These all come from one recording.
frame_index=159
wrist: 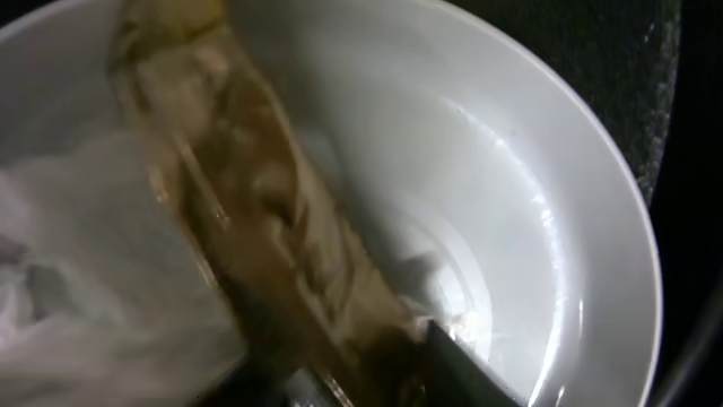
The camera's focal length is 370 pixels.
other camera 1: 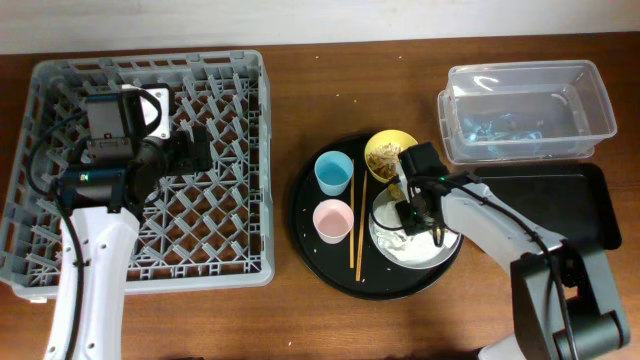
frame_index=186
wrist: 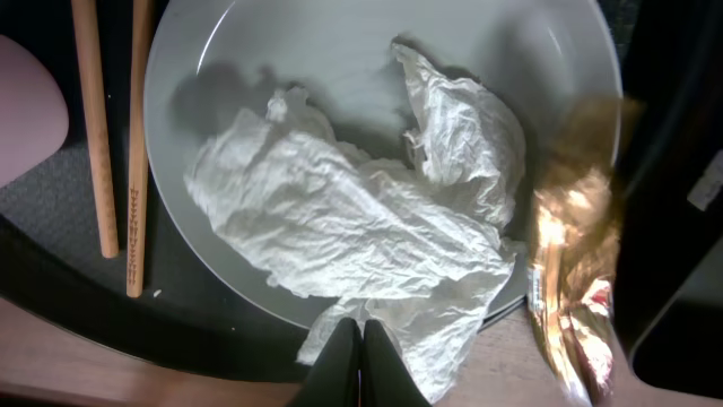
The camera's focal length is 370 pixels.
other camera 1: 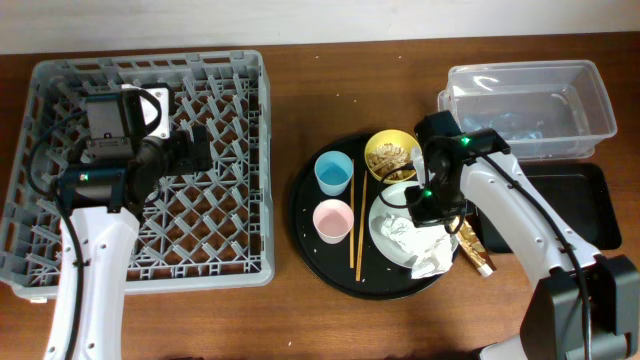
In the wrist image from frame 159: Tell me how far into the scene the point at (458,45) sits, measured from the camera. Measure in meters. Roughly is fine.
0.08
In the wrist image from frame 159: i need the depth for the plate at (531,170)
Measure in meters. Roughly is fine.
0.10
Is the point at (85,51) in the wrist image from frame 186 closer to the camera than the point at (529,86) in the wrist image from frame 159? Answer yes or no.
no
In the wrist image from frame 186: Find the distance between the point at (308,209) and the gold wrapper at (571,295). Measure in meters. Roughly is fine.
0.12
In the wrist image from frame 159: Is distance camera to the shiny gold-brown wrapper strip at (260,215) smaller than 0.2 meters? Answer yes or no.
yes
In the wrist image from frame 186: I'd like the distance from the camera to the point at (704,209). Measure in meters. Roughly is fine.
0.14
